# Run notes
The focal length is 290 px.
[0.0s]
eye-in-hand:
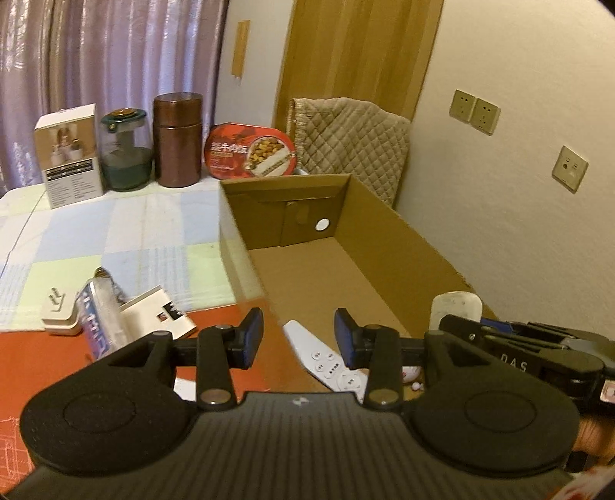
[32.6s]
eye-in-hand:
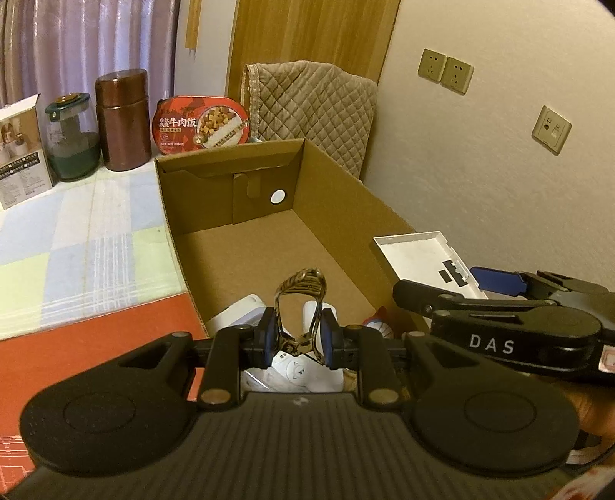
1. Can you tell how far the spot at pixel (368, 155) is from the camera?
0.962 m
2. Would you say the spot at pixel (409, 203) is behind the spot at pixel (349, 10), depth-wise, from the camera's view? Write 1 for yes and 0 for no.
1
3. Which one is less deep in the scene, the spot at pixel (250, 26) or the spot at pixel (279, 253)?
the spot at pixel (279, 253)
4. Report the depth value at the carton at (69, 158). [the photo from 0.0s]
0.413 m
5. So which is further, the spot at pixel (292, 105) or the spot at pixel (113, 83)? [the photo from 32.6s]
the spot at pixel (292, 105)
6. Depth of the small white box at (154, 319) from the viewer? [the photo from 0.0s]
0.326 m
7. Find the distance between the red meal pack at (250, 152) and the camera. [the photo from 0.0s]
0.608 m
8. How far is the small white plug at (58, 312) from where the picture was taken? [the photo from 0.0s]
0.262 m
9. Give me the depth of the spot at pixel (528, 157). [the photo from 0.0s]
0.559 m
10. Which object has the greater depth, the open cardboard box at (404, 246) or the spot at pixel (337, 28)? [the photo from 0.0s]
the spot at pixel (337, 28)
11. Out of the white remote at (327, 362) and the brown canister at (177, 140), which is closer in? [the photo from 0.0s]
the white remote
